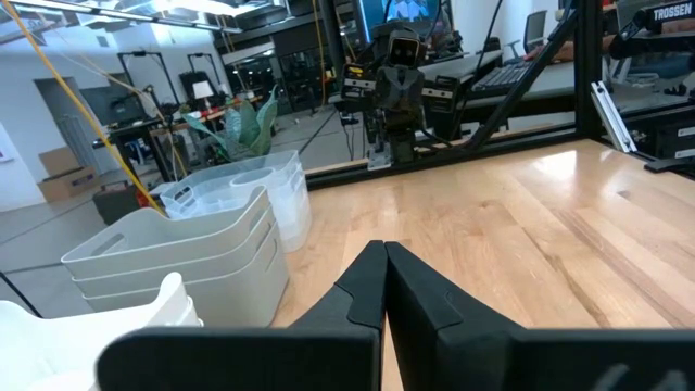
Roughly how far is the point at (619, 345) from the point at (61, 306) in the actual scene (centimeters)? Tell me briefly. Taking depth into account, the point at (619, 345) and the point at (61, 306) are 319.6 centimeters apart.
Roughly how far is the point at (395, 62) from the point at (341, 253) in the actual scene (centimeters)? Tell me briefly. Taking depth into account, the point at (395, 62) and the point at (341, 253) are 32.2 centimeters apart.
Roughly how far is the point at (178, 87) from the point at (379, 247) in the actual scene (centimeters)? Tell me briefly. Taking depth into account, the point at (178, 87) and the point at (379, 247) are 514.8 centimeters apart.
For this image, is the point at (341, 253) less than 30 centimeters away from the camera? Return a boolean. False
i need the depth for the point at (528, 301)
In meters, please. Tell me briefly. The z-distance from the camera to the point at (528, 301) is 0.326 meters.
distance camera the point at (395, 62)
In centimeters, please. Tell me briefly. The point at (395, 62) sits 57.5 centimeters from the camera.
